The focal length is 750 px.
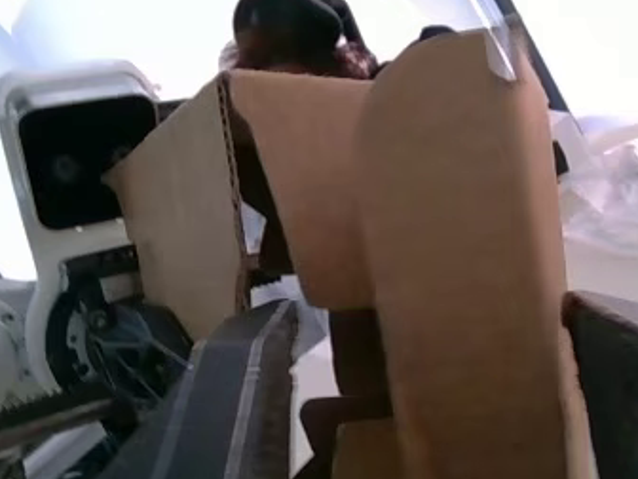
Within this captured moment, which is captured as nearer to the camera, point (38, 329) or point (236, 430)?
point (236, 430)

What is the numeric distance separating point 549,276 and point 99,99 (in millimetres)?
164

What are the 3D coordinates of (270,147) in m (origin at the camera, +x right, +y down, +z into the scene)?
(-0.007, -0.014, 0.113)

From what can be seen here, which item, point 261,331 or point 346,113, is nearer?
point 261,331

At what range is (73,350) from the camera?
0.23 meters

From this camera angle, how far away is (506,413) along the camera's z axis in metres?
0.09

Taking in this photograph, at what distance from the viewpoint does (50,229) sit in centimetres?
22.4

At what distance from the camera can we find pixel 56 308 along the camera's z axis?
0.23 m

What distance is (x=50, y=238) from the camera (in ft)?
0.74

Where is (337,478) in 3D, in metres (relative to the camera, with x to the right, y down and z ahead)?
(0.003, 0.034, 0.106)

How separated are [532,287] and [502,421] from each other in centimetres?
1.7

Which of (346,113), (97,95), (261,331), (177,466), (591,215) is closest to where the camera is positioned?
(177,466)

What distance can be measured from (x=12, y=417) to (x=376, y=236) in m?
0.16

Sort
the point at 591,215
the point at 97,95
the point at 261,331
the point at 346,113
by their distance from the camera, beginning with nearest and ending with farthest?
1. the point at 261,331
2. the point at 346,113
3. the point at 97,95
4. the point at 591,215

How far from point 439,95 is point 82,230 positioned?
0.16 metres

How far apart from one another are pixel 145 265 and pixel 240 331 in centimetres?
13.0

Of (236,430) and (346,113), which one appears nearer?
(236,430)

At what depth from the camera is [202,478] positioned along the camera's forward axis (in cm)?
6.3

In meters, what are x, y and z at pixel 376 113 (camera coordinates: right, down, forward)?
(0.007, -0.016, 0.096)

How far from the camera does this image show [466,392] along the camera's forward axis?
0.298 feet

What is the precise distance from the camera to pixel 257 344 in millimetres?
80

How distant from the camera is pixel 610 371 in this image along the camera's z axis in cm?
8.0

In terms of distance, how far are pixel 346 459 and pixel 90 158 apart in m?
0.15
